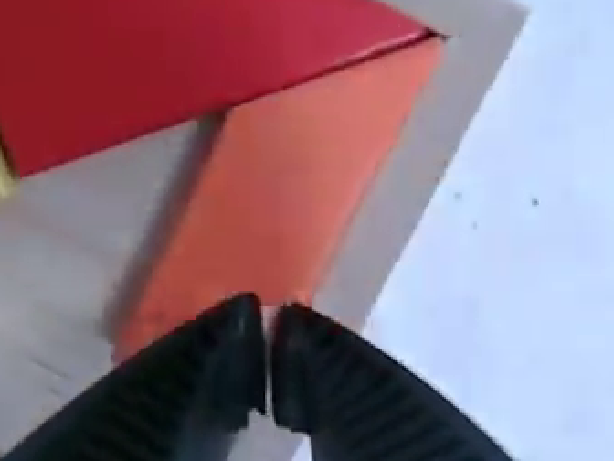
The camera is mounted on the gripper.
From this vantage point, how far off is pixel (97, 21)?
13.5 cm.

Depth order question: does pixel (452, 332) come after pixel (106, 110) going away from the camera?
Yes.

What's the z-distance of pixel (95, 77) from the camera?
13.7 cm.

Find the depth of pixel (181, 313).
15.0 cm.

Is pixel (108, 214) less than 40 cm out from the lens?
Yes.

